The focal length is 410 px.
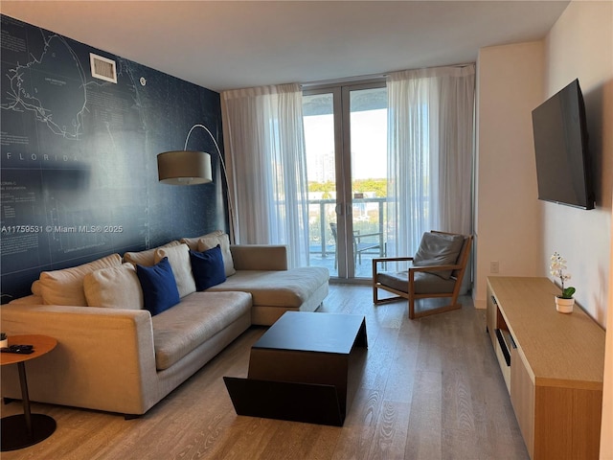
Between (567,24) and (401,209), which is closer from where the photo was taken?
(567,24)

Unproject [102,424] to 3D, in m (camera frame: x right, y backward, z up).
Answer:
(-1.20, -2.40, -1.14)

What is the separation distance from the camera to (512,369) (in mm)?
2260

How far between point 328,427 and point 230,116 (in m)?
4.22

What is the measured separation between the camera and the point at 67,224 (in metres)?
3.17

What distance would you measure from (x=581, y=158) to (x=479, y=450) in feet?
5.55

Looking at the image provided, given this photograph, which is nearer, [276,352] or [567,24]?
[276,352]

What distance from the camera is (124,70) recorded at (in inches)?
149

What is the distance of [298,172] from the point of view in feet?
17.3

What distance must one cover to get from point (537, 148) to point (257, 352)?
2.63 metres

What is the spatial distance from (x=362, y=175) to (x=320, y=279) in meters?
1.58

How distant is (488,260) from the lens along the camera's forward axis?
13.7ft

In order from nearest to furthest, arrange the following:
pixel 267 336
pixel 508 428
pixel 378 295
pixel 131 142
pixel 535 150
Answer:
pixel 508 428
pixel 267 336
pixel 535 150
pixel 131 142
pixel 378 295

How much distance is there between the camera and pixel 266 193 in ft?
17.7

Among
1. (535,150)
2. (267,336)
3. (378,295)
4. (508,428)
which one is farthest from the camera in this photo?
(378,295)

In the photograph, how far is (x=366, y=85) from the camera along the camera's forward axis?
499cm

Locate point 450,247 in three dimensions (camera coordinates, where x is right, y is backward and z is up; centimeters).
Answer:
(147, -417, -18)

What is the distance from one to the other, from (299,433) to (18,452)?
1484 mm

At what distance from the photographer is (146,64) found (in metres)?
4.02

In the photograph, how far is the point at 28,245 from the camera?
9.45 feet

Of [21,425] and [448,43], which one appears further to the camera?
[448,43]

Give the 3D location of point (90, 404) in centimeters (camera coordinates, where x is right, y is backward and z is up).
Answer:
(-131, -247, -106)

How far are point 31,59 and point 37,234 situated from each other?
1255 millimetres
